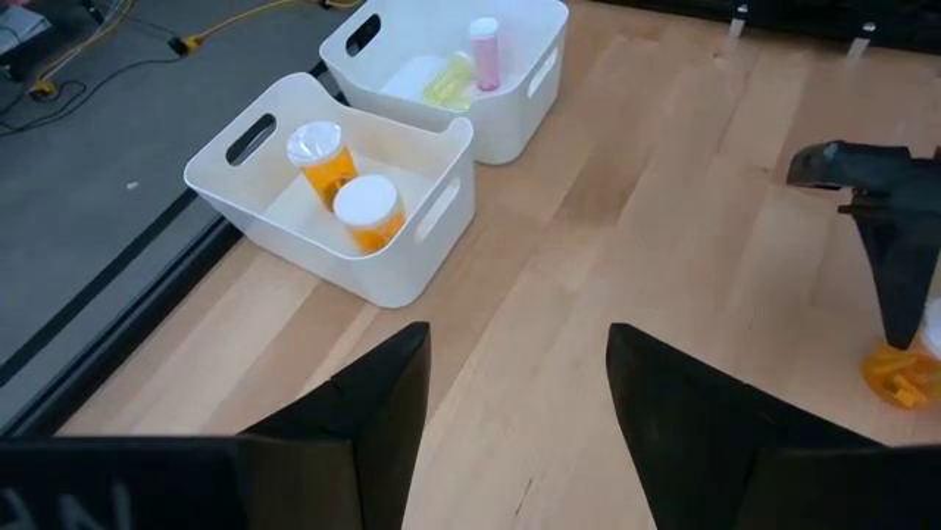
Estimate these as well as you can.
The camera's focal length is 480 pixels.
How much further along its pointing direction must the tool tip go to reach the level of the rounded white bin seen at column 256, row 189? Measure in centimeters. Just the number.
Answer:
31.4
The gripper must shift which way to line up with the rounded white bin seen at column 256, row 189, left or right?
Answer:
left
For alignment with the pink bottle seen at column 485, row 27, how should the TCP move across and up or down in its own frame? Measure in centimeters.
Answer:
left 0.2; up 11.6
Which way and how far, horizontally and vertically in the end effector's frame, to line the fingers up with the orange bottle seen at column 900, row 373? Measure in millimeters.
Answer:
right 232; down 92
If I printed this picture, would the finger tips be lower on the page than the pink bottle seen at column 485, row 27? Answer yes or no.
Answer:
yes
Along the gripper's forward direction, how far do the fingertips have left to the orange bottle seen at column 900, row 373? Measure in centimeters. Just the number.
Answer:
13.7
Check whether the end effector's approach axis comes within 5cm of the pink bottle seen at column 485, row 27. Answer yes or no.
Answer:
no
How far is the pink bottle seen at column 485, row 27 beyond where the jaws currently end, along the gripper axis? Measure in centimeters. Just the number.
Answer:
39.0
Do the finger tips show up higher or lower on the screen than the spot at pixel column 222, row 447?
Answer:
higher
